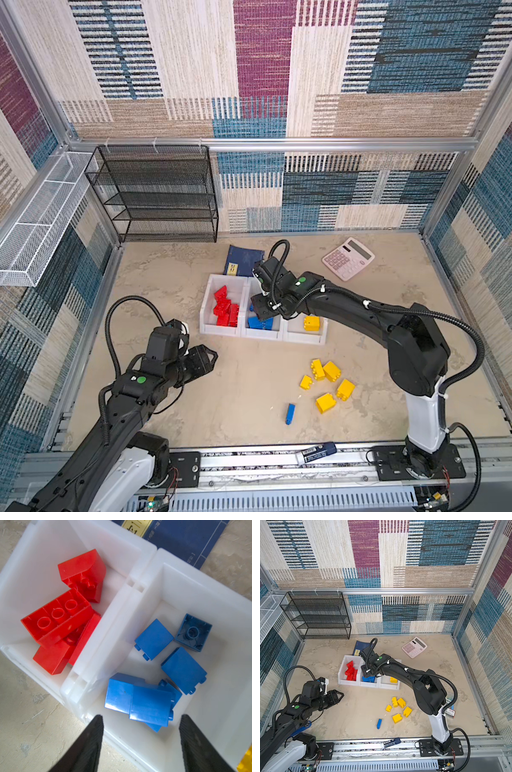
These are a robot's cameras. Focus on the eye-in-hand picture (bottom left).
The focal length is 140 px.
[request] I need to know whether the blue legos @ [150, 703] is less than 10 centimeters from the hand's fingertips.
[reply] yep
